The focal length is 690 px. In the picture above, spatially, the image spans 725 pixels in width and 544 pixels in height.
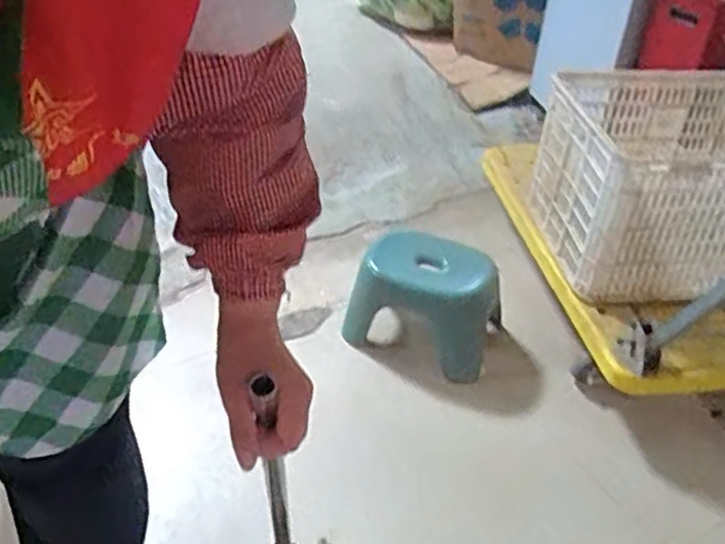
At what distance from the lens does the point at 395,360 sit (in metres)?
1.51

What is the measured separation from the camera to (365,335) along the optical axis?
61.30 inches

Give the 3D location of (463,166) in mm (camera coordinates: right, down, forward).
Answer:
(321, -334, 2203)

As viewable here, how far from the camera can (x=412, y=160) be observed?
2.17 meters

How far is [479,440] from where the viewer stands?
136.0 centimetres

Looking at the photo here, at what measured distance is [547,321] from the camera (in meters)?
1.79

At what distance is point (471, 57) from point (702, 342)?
4.955ft

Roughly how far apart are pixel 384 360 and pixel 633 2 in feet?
4.10

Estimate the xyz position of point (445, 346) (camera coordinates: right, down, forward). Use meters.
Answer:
(0.179, 0.161, 1.503)

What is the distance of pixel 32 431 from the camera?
64.4cm

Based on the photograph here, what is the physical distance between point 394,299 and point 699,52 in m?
1.10

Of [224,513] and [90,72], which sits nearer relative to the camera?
[90,72]

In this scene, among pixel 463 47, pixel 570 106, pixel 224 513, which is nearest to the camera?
pixel 224 513

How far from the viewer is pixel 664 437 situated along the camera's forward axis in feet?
4.49

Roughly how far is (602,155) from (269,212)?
0.94 m

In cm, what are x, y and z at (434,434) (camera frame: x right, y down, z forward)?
(14.3, 32.1, 137.2)

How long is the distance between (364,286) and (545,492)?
602 millimetres

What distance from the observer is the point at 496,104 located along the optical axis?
2.43 m

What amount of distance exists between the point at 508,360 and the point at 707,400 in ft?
1.32

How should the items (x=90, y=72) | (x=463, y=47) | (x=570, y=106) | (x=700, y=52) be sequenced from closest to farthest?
1. (x=90, y=72)
2. (x=570, y=106)
3. (x=700, y=52)
4. (x=463, y=47)

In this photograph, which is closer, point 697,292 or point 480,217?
point 697,292

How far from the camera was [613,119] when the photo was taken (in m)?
1.57

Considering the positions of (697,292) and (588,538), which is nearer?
(588,538)
